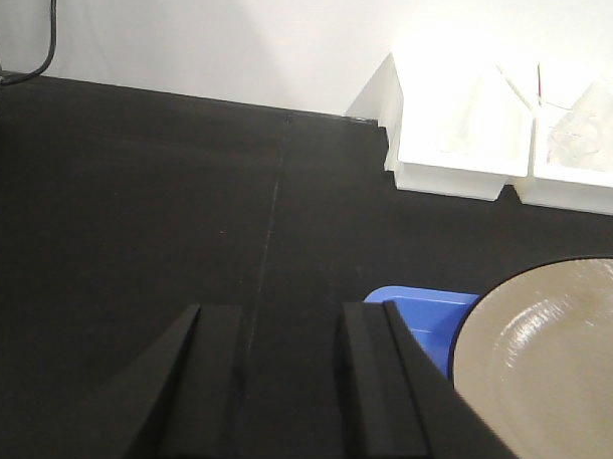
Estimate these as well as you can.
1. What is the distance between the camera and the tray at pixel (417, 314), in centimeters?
~43.6cm.
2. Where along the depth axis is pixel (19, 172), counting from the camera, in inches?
~22.3in.
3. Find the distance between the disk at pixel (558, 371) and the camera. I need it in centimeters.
~38.6cm.
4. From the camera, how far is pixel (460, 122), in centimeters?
~72.7cm.
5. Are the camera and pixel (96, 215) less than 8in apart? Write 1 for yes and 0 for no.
0
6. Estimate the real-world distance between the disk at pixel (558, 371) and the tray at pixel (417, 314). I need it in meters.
~0.111m.
